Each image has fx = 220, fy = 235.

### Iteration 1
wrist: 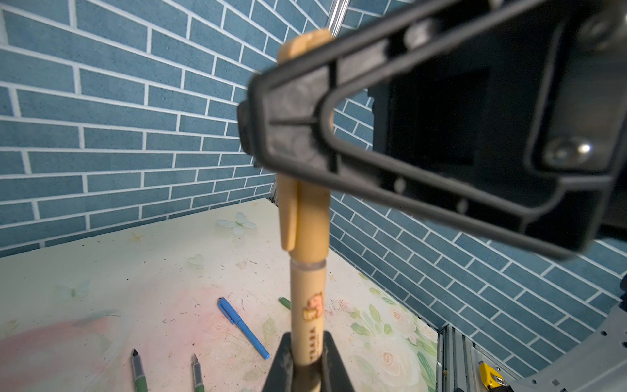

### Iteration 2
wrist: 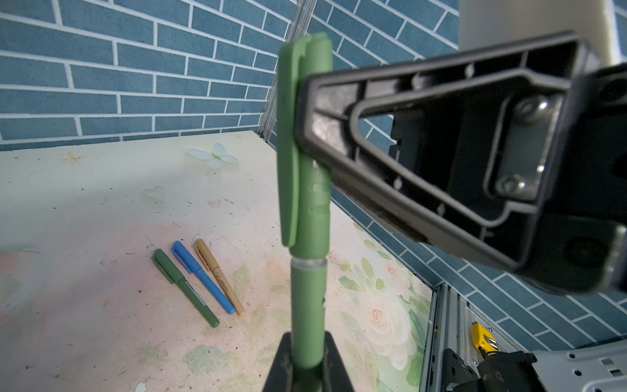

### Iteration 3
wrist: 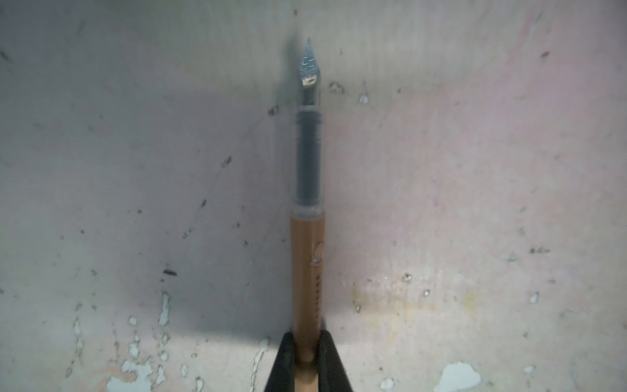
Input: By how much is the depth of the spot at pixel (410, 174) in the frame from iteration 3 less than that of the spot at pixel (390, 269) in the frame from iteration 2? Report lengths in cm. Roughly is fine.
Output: 48 cm
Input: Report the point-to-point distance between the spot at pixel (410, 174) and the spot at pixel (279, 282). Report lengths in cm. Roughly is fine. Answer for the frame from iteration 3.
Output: 6 cm
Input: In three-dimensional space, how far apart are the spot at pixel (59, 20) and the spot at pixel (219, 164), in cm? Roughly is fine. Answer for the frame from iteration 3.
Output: 6 cm
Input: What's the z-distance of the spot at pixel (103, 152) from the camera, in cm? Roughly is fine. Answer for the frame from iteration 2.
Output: 40 cm
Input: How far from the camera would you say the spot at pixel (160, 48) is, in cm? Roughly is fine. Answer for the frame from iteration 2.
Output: 40 cm
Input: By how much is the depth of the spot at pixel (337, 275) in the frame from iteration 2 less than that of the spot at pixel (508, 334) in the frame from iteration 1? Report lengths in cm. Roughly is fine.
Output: 13 cm
